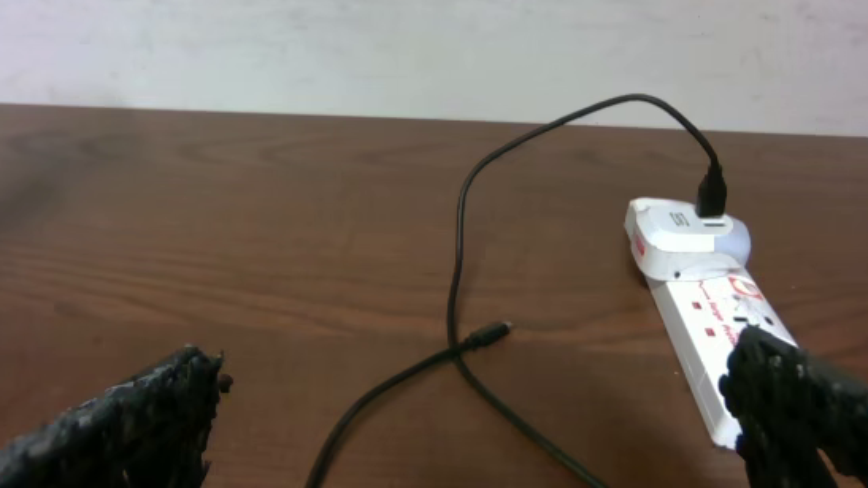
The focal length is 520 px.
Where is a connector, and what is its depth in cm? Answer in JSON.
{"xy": [711, 194], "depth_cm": 32.8}
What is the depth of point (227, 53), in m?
0.584
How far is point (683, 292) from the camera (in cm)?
32.0
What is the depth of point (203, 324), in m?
0.328
